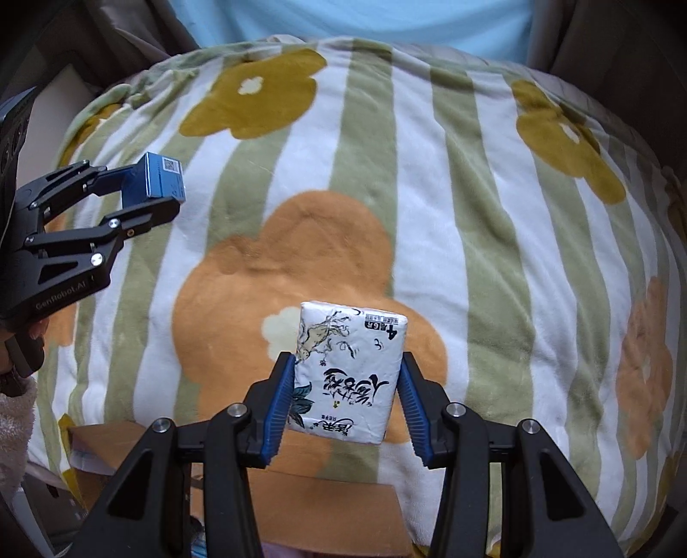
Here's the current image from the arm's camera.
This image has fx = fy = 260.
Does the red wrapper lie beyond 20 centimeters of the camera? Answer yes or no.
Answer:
Red wrapper not visible
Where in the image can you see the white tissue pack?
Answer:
(350,369)
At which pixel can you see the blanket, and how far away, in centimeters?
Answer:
(429,193), 22.6 centimeters
